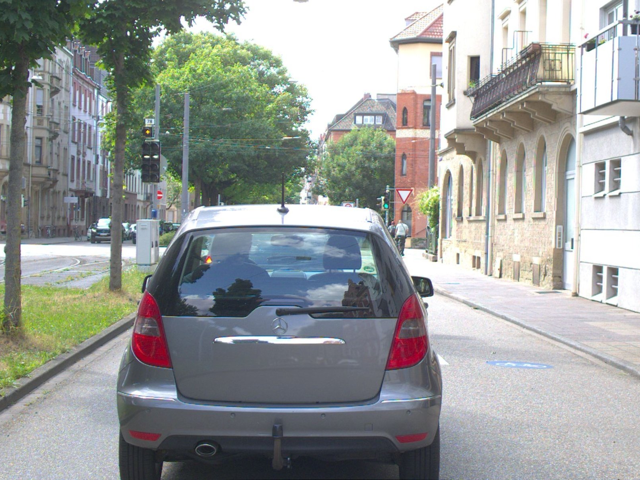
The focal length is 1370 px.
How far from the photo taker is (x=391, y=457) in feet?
23.2

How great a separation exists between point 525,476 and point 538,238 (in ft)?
91.6

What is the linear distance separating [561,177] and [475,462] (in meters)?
24.8

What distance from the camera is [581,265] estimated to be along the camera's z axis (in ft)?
103

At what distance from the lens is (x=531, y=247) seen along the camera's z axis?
36.8 metres

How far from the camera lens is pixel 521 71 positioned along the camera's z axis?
1347 inches

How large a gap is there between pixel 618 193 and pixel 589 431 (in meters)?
17.0

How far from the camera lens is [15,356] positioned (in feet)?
45.2

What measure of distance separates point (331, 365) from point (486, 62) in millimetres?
40397

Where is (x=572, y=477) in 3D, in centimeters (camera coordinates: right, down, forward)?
(155, 146, 845)

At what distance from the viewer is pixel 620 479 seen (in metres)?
8.45

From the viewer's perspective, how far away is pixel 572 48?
30111mm

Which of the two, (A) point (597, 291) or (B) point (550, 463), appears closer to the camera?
(B) point (550, 463)

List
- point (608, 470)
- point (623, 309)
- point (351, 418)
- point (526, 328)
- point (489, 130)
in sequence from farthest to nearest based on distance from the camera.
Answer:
point (489, 130), point (623, 309), point (526, 328), point (608, 470), point (351, 418)

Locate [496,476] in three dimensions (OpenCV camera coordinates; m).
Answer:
(1.07, 1.42, 8.28)

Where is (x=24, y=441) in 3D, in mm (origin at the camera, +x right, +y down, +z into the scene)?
(-2006, 1354, 9306)

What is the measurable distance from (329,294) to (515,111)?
1132 inches

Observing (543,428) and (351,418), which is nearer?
(351,418)

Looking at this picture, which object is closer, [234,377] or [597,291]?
[234,377]

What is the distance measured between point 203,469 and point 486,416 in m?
3.78

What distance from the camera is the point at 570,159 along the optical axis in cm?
3193

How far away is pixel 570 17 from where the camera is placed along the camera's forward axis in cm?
3224

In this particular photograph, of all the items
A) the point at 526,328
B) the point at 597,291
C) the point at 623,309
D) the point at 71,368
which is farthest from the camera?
the point at 597,291
